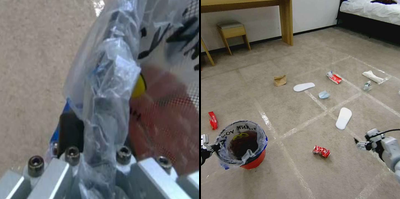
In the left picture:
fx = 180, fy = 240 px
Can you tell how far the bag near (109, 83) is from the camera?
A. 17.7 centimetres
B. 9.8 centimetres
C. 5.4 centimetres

B. 9.8 centimetres

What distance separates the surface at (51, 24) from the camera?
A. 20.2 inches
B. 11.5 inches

A. 20.2 inches

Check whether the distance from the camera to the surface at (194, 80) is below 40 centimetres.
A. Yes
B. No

A. Yes

